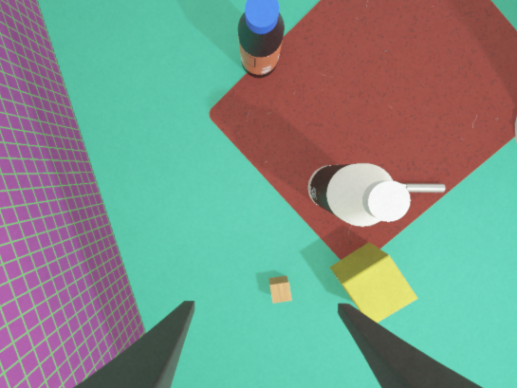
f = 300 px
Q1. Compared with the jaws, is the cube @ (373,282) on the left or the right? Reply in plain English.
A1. With the gripper as reference, the cube @ (373,282) sits to the right.

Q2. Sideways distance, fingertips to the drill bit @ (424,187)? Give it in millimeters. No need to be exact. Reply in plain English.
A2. For the fingers to line up with the drill bit @ (424,187), the hand should shift 218 mm to the right.

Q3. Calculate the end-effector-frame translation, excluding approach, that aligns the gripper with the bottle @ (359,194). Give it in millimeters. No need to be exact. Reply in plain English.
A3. Aiming the tool tip at the bottle @ (359,194) without moving forward requires 84 mm to the right and 37 mm up.

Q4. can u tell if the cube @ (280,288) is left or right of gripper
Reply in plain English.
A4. With the gripper as reference, the cube @ (280,288) sits to the right.

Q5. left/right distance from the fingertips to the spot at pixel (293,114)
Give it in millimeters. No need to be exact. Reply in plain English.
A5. The off-center distance of the spot at pixel (293,114) from the gripper centerline is 54 mm to the right.

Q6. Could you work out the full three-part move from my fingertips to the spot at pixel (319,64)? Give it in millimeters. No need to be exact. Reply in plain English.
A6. The arm brings its fingertips to the spot at pixel (319,64) by translating the gripper 85 mm to the right, 186 mm up and 277 mm forward.

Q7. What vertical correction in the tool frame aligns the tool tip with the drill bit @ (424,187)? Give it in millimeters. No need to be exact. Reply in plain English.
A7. Seen from the wrist camera, the drill bit @ (424,187) sits off the gripper axis vertically, at 32 mm up.

